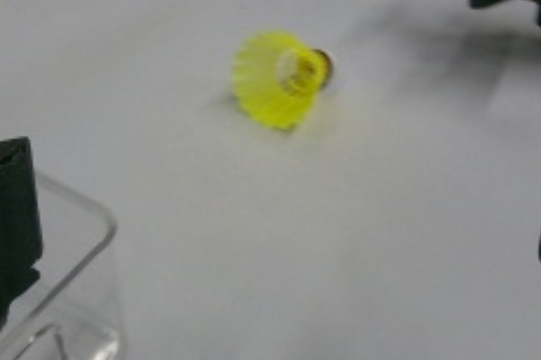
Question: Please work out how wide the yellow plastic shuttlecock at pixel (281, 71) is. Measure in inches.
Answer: That'd be about 2.3 inches.

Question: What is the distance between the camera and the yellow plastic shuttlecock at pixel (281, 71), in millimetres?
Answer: Close to 352 millimetres.

